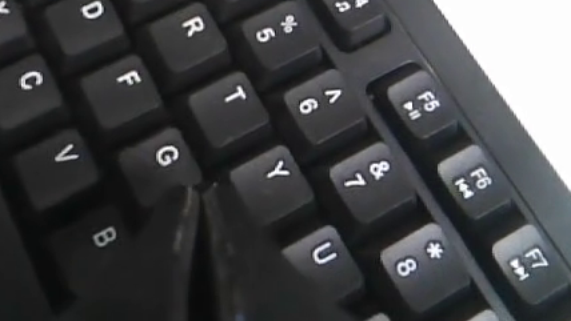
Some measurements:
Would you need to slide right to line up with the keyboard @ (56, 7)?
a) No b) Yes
a
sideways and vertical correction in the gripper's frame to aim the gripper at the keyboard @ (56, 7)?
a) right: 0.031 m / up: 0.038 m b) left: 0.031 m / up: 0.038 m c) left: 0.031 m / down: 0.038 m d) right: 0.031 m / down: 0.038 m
b
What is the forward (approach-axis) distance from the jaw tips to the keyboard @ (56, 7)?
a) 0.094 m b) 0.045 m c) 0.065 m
b
